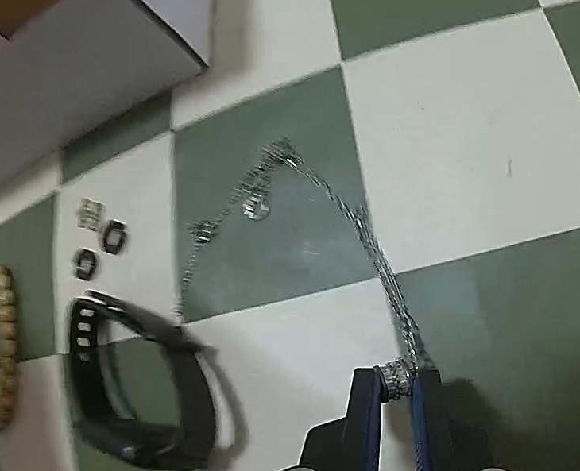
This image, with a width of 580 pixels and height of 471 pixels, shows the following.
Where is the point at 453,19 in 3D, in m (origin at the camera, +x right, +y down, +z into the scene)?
(0.055, -0.079, 0.157)

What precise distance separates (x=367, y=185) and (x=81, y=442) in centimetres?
16.1

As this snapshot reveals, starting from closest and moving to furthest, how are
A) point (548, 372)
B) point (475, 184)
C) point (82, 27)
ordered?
point (548, 372)
point (475, 184)
point (82, 27)

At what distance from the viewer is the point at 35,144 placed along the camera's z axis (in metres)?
0.228

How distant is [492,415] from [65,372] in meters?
0.176

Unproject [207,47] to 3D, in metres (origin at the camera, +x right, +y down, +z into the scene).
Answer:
(-0.038, -0.080, 0.199)

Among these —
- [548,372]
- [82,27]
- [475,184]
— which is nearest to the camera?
[548,372]

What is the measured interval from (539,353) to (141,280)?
0.145 meters

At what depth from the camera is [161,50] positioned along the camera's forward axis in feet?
0.601

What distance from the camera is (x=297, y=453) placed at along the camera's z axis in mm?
144

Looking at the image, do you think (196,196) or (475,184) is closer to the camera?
(475,184)

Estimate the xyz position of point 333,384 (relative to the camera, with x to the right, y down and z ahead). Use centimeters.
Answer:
(1.2, 4.5, 14.4)

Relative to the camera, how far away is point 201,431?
0.144 meters

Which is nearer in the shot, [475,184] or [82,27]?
[475,184]

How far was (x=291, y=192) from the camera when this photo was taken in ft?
0.547

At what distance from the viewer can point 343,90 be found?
16.8 centimetres

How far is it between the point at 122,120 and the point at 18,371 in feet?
0.438

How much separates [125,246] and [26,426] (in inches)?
4.34

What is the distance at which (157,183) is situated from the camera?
196 mm

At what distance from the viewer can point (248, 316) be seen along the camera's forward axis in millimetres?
163

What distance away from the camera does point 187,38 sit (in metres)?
0.184

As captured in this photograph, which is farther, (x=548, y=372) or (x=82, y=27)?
(x=82, y=27)

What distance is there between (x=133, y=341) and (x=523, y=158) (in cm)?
15.5
